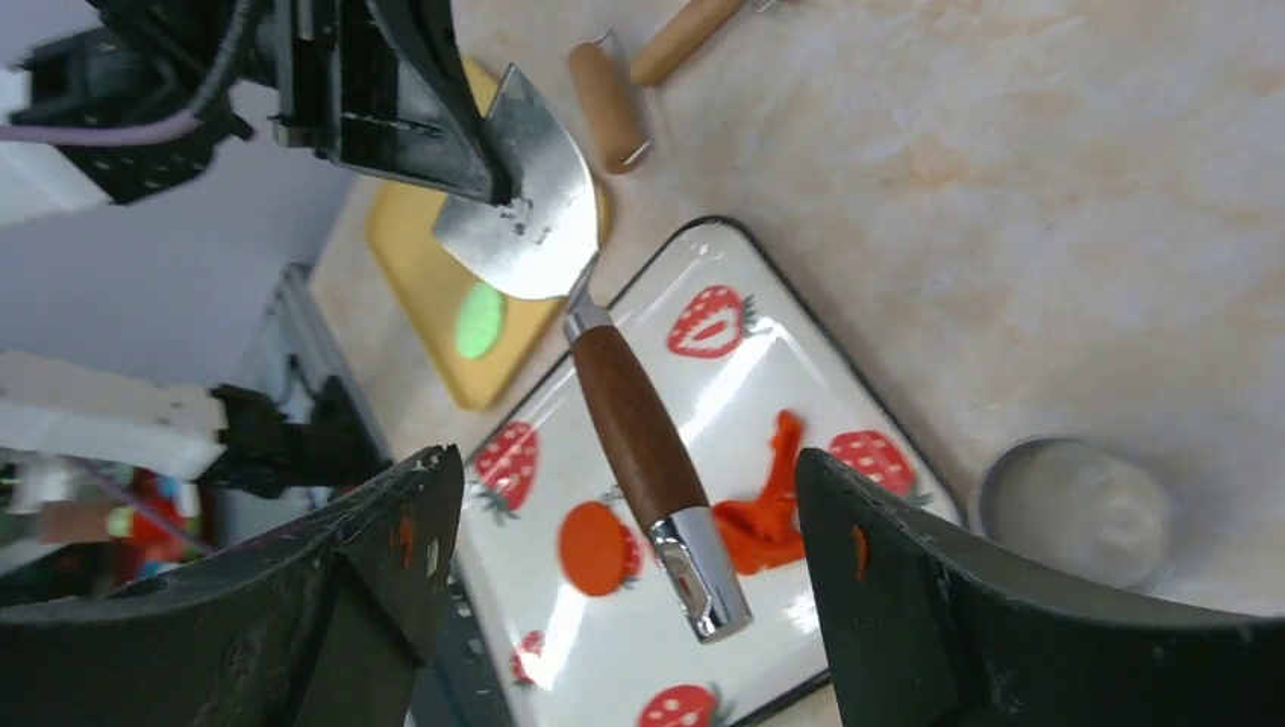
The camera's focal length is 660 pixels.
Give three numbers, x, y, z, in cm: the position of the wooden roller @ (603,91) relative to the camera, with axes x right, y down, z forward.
(-2.8, -20.0, 47.4)
